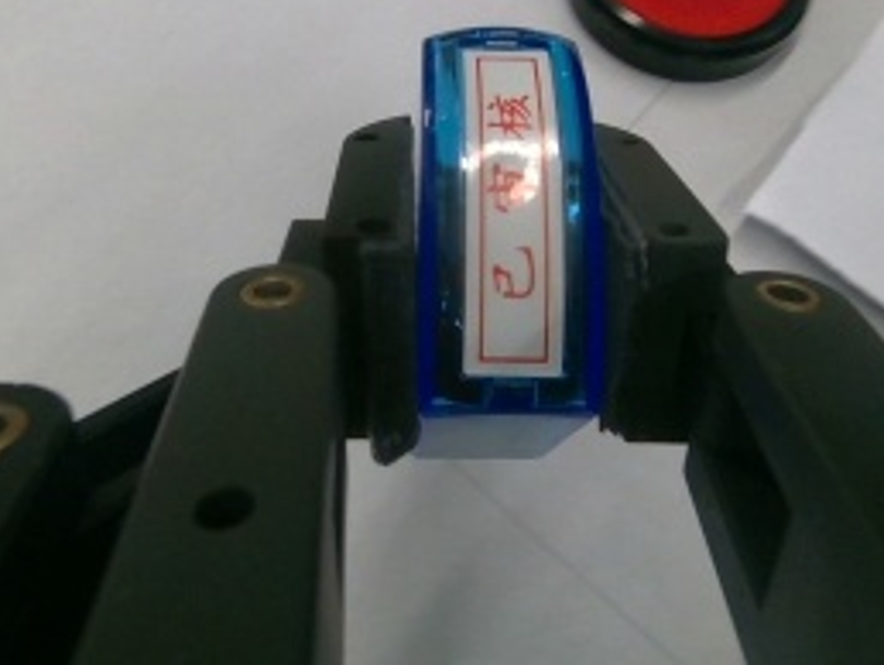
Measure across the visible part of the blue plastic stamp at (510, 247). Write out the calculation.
Physical size ≈ 6.2 cm
Opposite edges: (510, 29), (510, 454)
Size in pixels = 454 − 29 = 425 px
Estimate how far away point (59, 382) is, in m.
0.17
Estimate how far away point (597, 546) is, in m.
0.16
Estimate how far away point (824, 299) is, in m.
0.08
